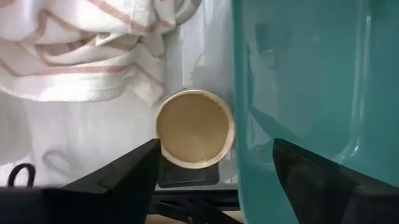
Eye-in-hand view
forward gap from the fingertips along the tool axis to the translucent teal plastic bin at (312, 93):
13.8 cm.
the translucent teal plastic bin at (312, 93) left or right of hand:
Right.
